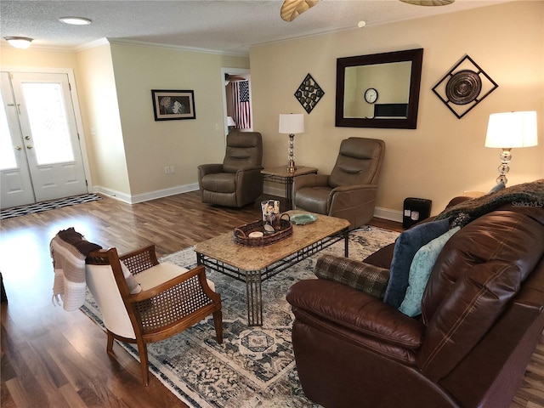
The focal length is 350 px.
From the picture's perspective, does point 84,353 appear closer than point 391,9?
Yes

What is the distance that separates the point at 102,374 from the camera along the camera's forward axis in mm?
1926

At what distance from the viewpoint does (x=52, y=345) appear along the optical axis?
220cm

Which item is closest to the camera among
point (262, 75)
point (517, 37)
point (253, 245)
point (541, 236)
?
point (541, 236)

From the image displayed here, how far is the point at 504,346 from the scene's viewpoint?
101 cm

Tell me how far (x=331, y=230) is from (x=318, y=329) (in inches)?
48.7

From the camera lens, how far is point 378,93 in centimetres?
416

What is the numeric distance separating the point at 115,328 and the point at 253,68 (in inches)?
179

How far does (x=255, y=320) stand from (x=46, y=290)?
6.11 ft

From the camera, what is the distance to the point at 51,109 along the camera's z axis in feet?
18.3

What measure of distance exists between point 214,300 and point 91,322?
1.05 m

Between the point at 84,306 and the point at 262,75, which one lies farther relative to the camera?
the point at 262,75

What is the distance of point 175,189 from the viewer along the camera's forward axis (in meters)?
5.98

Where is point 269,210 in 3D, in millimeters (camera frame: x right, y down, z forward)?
(-16, 48, 2576)

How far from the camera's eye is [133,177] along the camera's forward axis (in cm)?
542

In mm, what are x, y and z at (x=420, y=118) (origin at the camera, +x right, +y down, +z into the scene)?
(1688, -972, 3936)

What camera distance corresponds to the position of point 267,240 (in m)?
2.38

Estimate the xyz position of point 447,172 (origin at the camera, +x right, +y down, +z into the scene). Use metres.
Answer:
(1.96, -0.36, 3.85)

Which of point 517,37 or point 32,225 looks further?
point 32,225

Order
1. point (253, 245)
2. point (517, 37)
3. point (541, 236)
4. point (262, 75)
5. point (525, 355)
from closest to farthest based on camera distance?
point (541, 236)
point (525, 355)
point (253, 245)
point (517, 37)
point (262, 75)

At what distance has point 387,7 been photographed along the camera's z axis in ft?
11.3

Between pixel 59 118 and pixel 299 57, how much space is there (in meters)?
4.01

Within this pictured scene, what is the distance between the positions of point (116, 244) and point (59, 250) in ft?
7.37
